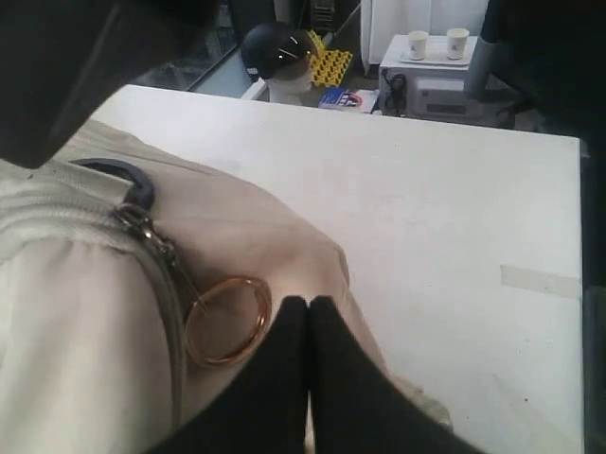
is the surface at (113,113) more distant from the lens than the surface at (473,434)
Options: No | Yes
Yes
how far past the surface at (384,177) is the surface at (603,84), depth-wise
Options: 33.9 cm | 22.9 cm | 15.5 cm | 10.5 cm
33.9 cm
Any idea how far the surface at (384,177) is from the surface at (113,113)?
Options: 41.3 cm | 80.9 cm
41.3 cm
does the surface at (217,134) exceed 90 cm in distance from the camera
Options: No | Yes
No
